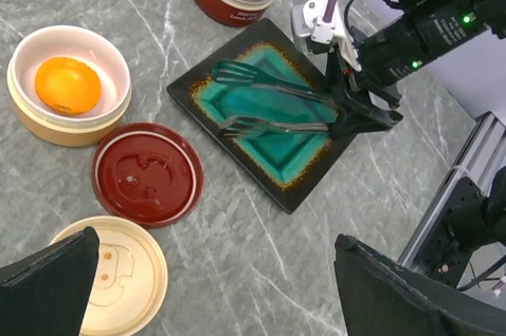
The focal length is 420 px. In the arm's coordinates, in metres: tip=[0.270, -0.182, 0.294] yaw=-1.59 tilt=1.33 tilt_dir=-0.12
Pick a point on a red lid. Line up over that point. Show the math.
Red lid: pixel (146, 171)
Spot straight below the gripper: (114, 323)
Gap right in the image ~ 0.015 m
Gap up in the image ~ 0.160 m
Image right, in the arm's axes = (cos(yaw), sin(yaw)) = (cos(-1.59), sin(-1.59)) = (-0.019, -1.000)
Image up, in the arm's axes = (-sin(yaw), cos(yaw)) = (1.000, -0.019)
Move = gap right * image right + gap up * image up = 0.015 * (-0.019, -1.000) + 0.160 * (1.000, -0.019) = (0.160, -0.018) m
Goal = tip + move = (0.270, -0.182) + (0.160, -0.018) = (0.430, -0.200) m
Length of the move = sqrt(0.160**2 + (-0.018)**2) = 0.161 m
Lined up already (within 0.02 m)? 0.161 >= 0.02, so no
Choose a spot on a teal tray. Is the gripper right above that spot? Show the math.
Teal tray: pixel (288, 164)
Spot straight below the gripper: (114, 323)
Gap right in the image ~ 0.188 m
Gap up in the image ~ 0.204 m
Image right, in the arm's axes = (cos(yaw), sin(yaw)) = (cos(-1.59), sin(-1.59)) = (-0.019, -1.000)
Image up, in the arm's axes = (-sin(yaw), cos(yaw)) = (1.000, -0.019)
Move = gap right * image right + gap up * image up = 0.188 * (-0.019, -1.000) + 0.204 * (1.000, -0.019) = (0.200, -0.192) m
Goal = tip + move = (0.270, -0.182) + (0.200, -0.192) = (0.470, -0.374) m
Length of the move = sqrt(0.200**2 + (-0.192)**2) = 0.277 m
Lined up (within 0.02 m)? 0.277 >= 0.02, so no
